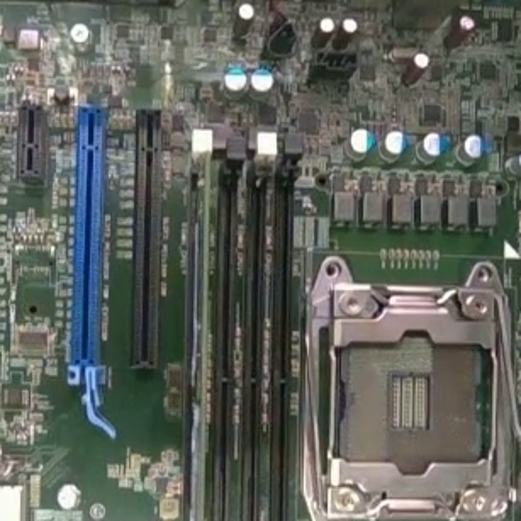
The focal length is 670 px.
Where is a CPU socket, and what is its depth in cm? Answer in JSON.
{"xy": [414, 438], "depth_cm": 24.0}
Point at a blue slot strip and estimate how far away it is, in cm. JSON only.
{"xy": [82, 357], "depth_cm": 23.1}
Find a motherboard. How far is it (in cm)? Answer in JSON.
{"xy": [255, 285], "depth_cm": 24.0}
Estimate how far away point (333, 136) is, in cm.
24.5
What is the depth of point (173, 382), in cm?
24.0
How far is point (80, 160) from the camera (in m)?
0.231
